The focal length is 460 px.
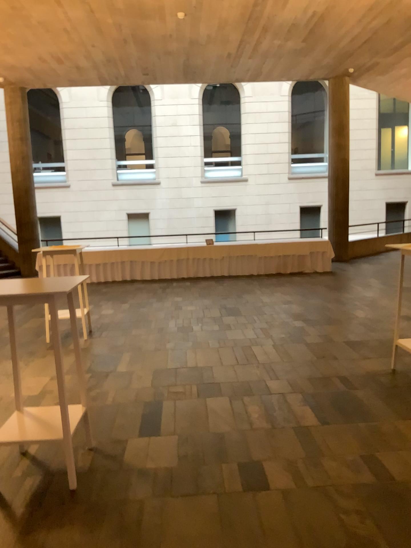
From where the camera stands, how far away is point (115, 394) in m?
4.00

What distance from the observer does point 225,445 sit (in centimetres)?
306

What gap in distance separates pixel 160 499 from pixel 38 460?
0.91 meters

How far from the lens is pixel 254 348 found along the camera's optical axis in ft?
16.3

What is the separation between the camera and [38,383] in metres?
4.24

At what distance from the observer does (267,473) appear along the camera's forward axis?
8.88 feet

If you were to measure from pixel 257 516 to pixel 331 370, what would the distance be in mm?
2129

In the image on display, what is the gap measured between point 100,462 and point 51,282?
119 centimetres

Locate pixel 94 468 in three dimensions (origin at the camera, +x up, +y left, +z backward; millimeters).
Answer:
(-1244, 684, -2842)

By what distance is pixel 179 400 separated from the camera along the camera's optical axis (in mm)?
3805

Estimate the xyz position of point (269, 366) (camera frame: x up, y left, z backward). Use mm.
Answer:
(-953, -633, -4457)

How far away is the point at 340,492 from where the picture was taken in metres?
2.50

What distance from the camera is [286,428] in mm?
3240

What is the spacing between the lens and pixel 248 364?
4551mm

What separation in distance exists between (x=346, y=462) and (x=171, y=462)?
1076 millimetres

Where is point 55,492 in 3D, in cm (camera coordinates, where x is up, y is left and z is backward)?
(-129, 86, -263)
